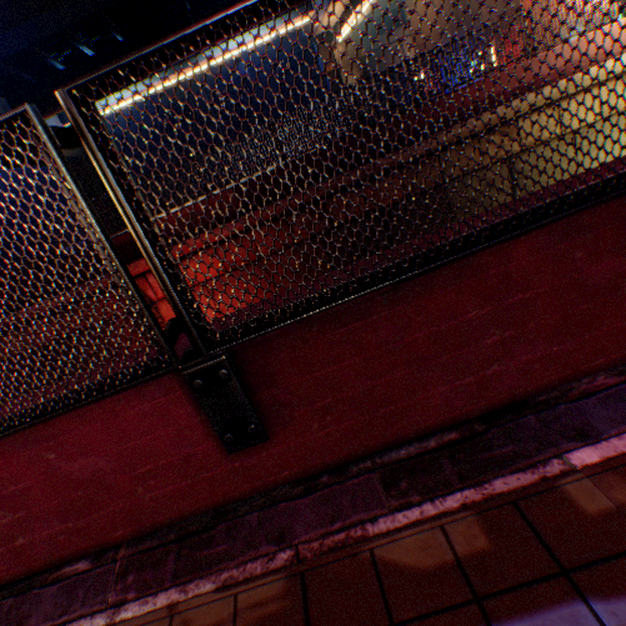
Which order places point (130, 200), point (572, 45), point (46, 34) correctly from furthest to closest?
point (46, 34) > point (572, 45) > point (130, 200)

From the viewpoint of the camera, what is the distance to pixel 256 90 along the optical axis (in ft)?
129

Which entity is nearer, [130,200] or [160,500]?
[130,200]

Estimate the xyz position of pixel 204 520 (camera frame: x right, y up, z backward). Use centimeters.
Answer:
(-66, -123, -236)

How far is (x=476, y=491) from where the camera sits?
6.70 ft

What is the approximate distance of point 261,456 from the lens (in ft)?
7.58

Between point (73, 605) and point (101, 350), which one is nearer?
point (73, 605)

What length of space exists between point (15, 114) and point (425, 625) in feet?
8.03

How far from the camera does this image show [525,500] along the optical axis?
6.34 feet

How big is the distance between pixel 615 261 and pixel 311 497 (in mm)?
1992

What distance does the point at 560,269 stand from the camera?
6.92ft

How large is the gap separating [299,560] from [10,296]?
1408cm

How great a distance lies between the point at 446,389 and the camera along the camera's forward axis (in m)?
2.30

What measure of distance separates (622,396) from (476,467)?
839 mm

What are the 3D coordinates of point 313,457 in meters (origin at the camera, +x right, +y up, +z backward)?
(-0.01, -0.84, -2.36)

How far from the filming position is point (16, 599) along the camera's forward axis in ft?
7.53

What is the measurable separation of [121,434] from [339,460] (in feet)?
4.08

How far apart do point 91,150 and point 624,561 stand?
2.61 metres

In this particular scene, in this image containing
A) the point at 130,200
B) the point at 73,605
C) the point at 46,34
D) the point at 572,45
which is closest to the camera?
the point at 130,200

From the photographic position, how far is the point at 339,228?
1259 cm

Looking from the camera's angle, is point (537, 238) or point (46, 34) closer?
point (537, 238)

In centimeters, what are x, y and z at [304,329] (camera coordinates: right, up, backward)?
(-5, -8, -204)

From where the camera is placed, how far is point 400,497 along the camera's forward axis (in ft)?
6.97
